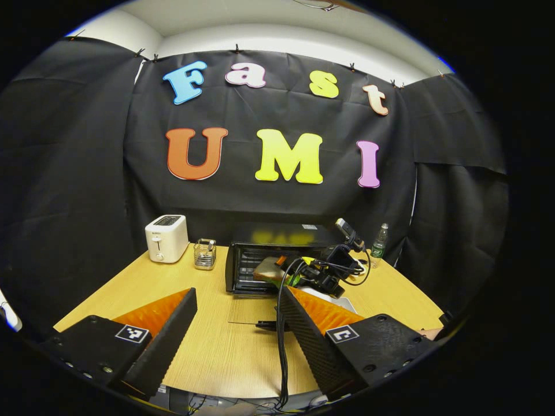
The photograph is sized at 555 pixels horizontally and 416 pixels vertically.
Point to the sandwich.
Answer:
[269,267]

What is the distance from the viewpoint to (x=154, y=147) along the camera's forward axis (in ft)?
2.257

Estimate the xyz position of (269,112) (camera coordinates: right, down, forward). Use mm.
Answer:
(-16, -531, 793)

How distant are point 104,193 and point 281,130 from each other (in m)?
0.888

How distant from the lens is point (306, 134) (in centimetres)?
83.3

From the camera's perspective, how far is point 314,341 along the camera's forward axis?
7.4 centimetres

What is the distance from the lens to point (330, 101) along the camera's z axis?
0.840 m

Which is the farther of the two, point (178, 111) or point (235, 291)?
point (178, 111)

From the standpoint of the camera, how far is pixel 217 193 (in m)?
0.782

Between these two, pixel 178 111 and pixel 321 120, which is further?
pixel 321 120

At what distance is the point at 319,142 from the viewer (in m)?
0.848

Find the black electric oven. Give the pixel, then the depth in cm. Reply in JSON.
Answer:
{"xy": [278, 236], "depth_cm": 49.8}

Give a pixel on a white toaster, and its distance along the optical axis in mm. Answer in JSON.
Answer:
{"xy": [166, 238], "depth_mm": 514}

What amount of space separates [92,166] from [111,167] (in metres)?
0.115

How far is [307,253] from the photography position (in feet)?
1.460

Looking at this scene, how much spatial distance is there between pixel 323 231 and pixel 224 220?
445 mm

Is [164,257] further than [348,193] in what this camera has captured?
No

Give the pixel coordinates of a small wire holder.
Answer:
(204, 255)

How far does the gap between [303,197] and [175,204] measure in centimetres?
59.3

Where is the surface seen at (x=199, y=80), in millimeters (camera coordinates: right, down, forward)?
(-361, -777, 679)

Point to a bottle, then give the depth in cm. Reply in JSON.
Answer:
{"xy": [379, 242], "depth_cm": 63.2}

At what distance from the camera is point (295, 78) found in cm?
77.1

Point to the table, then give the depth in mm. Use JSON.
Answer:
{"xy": [221, 347], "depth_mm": 258}
